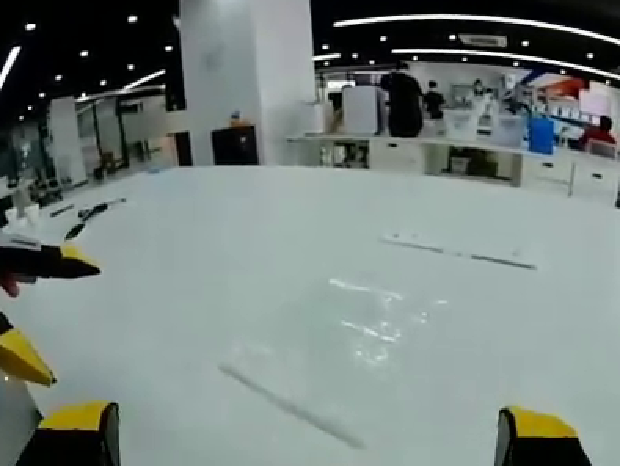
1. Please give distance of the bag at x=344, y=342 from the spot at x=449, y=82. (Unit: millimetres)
~6288 mm
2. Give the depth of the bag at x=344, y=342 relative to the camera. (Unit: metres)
~0.353 m
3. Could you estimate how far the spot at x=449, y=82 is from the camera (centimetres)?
~530.1 cm
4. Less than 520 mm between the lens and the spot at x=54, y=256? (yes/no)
yes
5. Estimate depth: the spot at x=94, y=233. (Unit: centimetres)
~79.9 cm
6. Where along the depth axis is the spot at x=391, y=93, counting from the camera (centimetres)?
~255.8 cm
